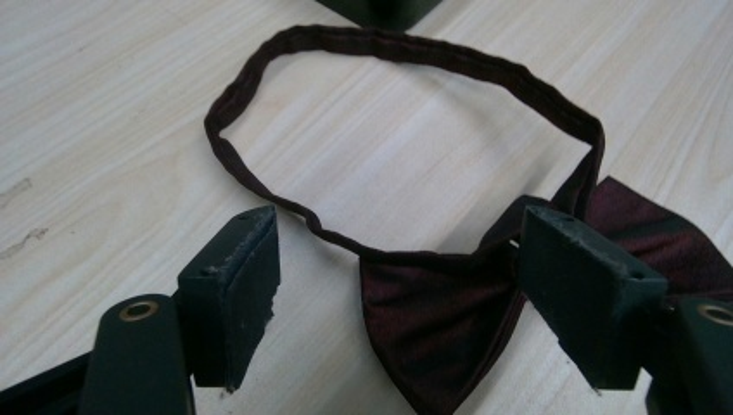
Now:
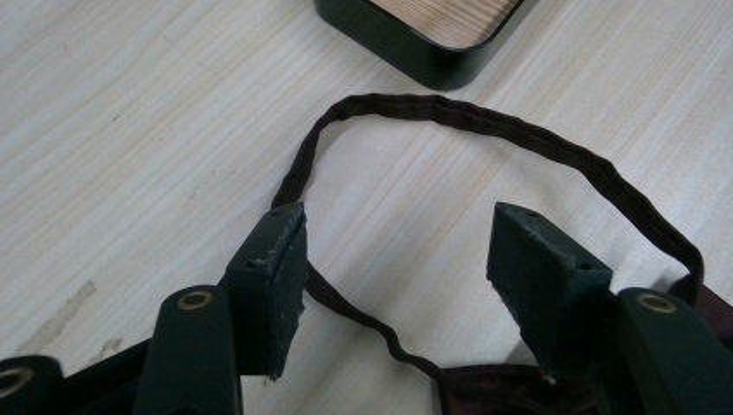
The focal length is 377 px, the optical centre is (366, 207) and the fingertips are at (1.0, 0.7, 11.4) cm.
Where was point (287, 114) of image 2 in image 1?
[241, 50]
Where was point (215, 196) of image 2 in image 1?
[164, 110]
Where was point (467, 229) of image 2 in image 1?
[400, 141]
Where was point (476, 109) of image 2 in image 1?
[408, 38]
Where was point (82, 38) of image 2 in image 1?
out of view
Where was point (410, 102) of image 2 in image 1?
[351, 34]
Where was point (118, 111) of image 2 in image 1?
[85, 44]
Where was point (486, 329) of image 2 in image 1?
[417, 222]
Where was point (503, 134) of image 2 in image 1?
[434, 60]
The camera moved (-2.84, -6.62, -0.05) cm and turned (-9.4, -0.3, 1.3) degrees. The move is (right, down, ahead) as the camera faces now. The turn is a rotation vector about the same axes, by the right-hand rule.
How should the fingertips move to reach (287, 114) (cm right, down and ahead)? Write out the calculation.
Match in image 1: (241, 50)
Lens distortion: small
Corrected for the turn = (241, 50) rotated by (9.4, 0.3, -1.3) degrees = (228, -25)
Shift in y = -25 − 114 = -139 px
Pixels from centre = -25 − 207 = -232 px
Depth = (focal length × move down − pixels from centre × move ahead) / shift = (377 × (-6.62) − (-232) × (-0.05)) / (-139) = (-2495.74 − 11.6) / (-139) = -2507.34 / (-139) = 18.0 cm
Right of the camera = (x − centre x) × depth / focal length = (287 − 366) × 18.0 / 377 = -3.8 cm
Down from the camera = (y − centre y) × depth / focal length = (114 − 207) × 18.0 / 377 = -4.4 cm
From the fingertips = (right, down, depth) − fingertips = (-3.8, -4.4, 18.0) − (1.0, 0.7, 11.4) = (-4.8, -5.1, 6.6) cm
Between the fingers? no
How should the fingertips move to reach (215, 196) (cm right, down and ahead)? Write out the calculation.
Match in image 1: (164, 110)
Lens distortion: small
Corrected for the turn = (164, 110) rotated by (9.4, 0.3, -1.3) degrees = (152, 46)
Shift in y = 46 − 196 = -150 px
Pixels from centre = 46 − 207 = -161 px
Depth = (focal length × move down − pixels from centre × move ahead) / shift = (377 × (-6.62) − (-161) × (-0.05)) / (-150) = (-2495.74 − 8.05) / (-150) = -2503.79 / (-150) = 16.7 cm
Right of the camera = (x − centre x) × depth / focal length = (215 − 366) × 16.7 / 377 = -6.7 cm
Down from the camera = (y − centre y) × depth / focal length = (196 − 207) × 16.7 / 377 = -0.5 cm
From the fingertips = (right, down, depth) − fingertips = (-6.7, -0.5, 16.7) − (1.0, 0.7, 11.4) = (-7.7, -1.2, 5.3) cm
Between the fingers? no
